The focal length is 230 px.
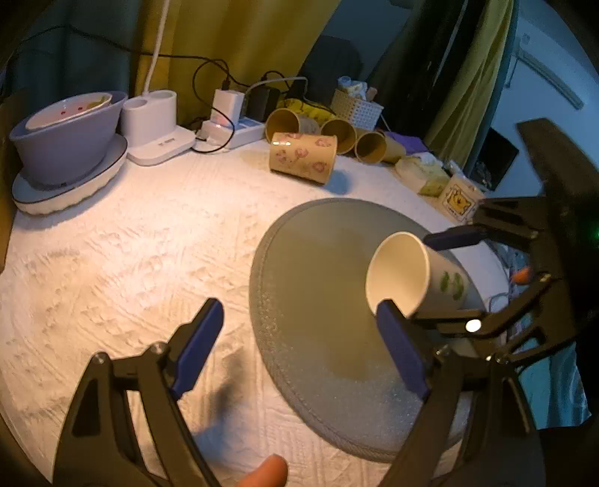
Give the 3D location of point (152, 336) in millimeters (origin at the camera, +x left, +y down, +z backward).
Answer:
(93, 61, -116)

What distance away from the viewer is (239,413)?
0.10m

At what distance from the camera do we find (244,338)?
0.14m

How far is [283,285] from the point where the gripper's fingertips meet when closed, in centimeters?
5.0

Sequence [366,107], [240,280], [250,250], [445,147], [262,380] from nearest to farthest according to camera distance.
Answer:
[262,380], [240,280], [250,250], [366,107], [445,147]

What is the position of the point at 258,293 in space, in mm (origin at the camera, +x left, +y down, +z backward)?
(30, 38, -166)

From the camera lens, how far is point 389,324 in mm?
98

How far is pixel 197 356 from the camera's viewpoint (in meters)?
0.08

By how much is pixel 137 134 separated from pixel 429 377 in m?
0.36

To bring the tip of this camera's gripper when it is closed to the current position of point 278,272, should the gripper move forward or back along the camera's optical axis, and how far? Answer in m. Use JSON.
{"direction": "forward", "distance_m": 0.056}

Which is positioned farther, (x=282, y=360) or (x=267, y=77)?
(x=267, y=77)

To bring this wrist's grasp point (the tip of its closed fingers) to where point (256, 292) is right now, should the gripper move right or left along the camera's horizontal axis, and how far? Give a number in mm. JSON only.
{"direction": "left", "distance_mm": 31}

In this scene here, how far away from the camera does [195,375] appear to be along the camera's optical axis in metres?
0.07

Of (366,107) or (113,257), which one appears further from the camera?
(366,107)

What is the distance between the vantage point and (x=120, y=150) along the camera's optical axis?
0.644 ft

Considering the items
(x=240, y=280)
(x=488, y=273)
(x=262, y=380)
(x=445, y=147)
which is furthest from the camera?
(x=445, y=147)

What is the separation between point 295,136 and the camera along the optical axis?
279 mm

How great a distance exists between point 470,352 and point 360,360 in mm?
147

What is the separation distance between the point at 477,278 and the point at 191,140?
491 mm

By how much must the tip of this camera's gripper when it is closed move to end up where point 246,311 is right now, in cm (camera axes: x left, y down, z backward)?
(3.6, 1.4, -2.4)

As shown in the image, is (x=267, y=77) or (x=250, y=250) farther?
(x=267, y=77)

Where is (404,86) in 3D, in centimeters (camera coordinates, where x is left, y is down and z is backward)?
(-55.8, -81.5, -90.2)

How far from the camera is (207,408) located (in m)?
0.10

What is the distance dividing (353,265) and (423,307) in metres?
0.09

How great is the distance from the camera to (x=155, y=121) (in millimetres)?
239

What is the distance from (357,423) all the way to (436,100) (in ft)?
4.23

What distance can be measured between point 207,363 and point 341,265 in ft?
0.48
